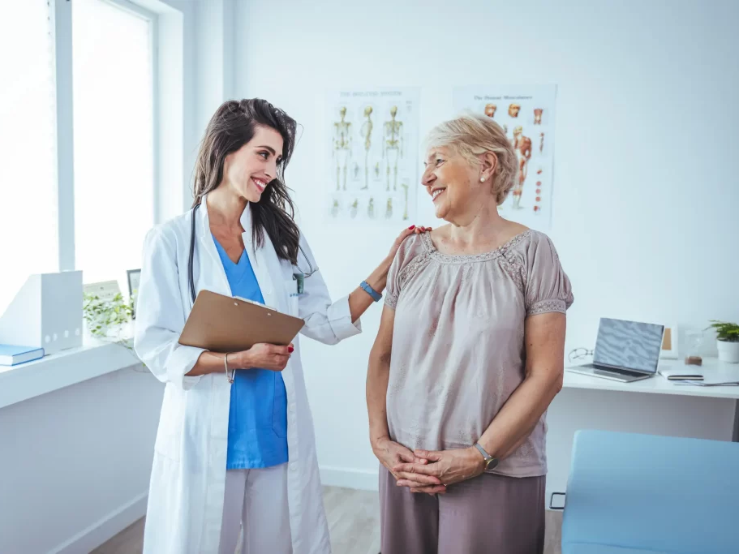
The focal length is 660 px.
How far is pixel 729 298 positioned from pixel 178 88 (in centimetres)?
270

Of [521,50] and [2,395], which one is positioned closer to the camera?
[2,395]

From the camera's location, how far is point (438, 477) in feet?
4.55

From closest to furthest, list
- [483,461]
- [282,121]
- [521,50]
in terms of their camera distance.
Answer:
[483,461] → [282,121] → [521,50]

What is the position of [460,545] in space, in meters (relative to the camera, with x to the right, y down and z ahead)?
(0.19, 0.56, 1.39)

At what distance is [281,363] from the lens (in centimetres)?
164

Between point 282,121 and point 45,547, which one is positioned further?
point 45,547

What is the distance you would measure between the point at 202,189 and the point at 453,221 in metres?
0.74

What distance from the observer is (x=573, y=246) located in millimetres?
3044

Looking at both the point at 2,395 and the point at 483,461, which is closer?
the point at 483,461

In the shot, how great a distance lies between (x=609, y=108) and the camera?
2.95 meters

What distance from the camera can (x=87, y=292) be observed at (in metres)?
2.69

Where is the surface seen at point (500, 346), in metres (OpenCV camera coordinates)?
(0.27, 0.14, 1.38)

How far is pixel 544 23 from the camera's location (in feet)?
9.81

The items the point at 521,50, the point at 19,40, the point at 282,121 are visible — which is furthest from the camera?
the point at 521,50

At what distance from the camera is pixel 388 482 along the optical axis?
150cm

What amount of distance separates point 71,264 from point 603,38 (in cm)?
245

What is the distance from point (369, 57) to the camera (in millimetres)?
3216

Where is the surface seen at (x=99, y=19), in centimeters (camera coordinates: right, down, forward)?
(-116, -110, 282)

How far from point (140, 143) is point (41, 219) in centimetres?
80

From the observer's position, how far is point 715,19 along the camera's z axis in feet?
9.27

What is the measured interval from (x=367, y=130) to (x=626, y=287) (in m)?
1.41

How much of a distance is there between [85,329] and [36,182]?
65cm
